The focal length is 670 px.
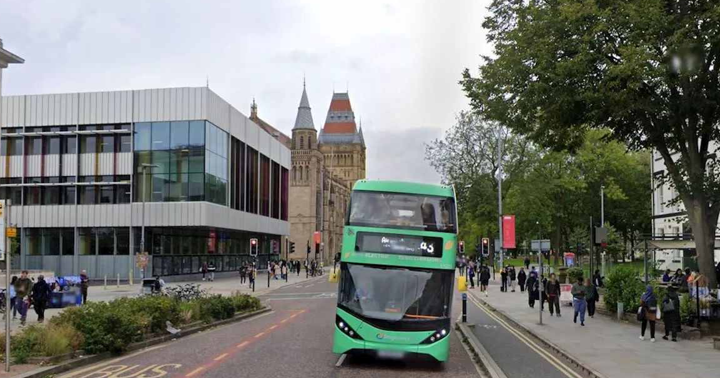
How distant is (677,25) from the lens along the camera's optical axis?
63.3 ft

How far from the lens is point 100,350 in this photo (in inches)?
554

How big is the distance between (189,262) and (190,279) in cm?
160

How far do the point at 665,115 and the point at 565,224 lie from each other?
52.0 m

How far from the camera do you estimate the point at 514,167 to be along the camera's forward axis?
6050cm

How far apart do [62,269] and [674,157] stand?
4693cm

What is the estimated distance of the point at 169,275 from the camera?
5421cm

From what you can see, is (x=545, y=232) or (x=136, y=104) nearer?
(x=136, y=104)

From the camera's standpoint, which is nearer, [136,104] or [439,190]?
[439,190]

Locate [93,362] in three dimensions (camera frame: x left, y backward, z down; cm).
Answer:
(547, -1374, 355)

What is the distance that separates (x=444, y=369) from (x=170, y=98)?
146 ft

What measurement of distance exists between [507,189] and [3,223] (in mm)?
54912

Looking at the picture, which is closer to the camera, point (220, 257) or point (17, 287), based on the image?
point (17, 287)

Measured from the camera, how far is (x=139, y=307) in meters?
17.6

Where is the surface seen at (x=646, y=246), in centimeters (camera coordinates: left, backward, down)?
(-1106, -2623, 222)

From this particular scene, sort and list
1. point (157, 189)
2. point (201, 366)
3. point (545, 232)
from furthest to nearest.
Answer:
point (545, 232) > point (157, 189) > point (201, 366)

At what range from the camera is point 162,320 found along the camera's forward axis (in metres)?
17.9

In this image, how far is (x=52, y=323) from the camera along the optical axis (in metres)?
14.6

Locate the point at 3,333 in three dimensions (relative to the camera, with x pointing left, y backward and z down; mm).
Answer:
(7528, -14109, 3046)

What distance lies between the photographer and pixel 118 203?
2098 inches

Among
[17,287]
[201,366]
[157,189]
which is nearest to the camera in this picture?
[201,366]

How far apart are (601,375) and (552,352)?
388cm

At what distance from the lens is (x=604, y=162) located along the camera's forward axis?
6106 centimetres
